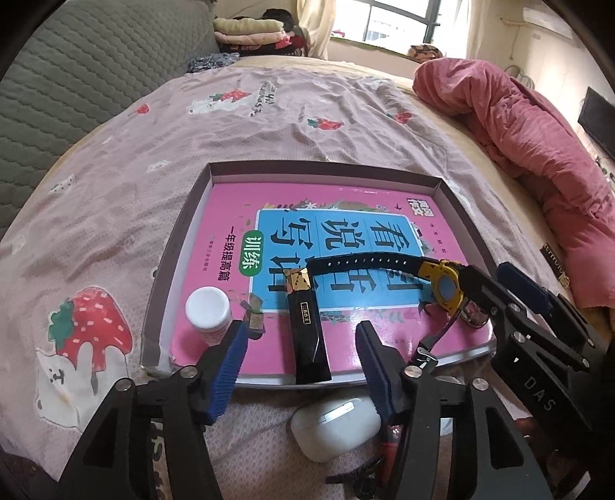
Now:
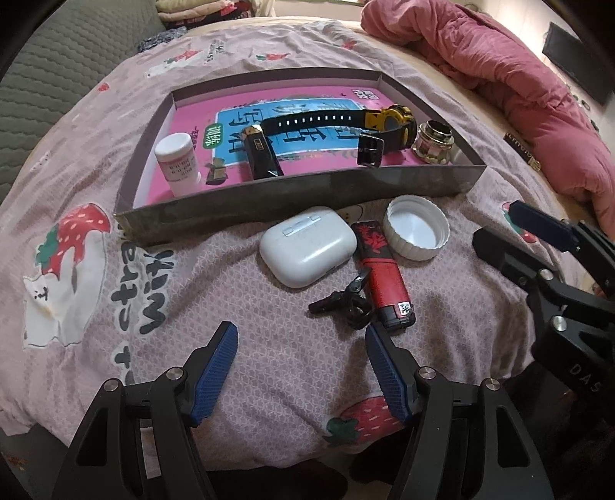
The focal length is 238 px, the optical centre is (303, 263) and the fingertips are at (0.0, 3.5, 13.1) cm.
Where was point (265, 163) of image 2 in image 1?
[309, 340]
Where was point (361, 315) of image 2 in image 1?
[366, 495]
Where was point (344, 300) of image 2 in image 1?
[357, 481]
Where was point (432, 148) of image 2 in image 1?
[476, 313]
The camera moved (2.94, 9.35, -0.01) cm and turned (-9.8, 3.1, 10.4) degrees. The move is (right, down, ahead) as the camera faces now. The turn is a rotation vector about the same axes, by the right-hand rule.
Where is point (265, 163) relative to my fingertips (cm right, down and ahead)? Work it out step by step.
In image 1: (309, 340)
Lens distortion: too large to triangulate
Depth: about 14.9 cm
Right of the camera: about -2.6 cm
Down from the camera: about -6.8 cm
Offset = (right, down, depth) - fingertips = (-2.6, -6.8, 14.9) - (0.0, 3.5, 13.1) = (-2.6, -10.3, 1.8) cm
Is that point where the fingertips would close? no
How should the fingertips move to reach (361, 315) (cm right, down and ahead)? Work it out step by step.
In image 1: (366, 495)
Lens distortion: too large to triangulate
Depth: about 12.2 cm
Right of the camera: about 3.1 cm
Down from the camera: about 2.8 cm
Offset = (right, down, depth) - fingertips = (3.1, 2.8, 12.2) - (0.0, 3.5, 13.1) = (3.1, -0.7, -0.9) cm
Is that point where the fingertips would close? maybe
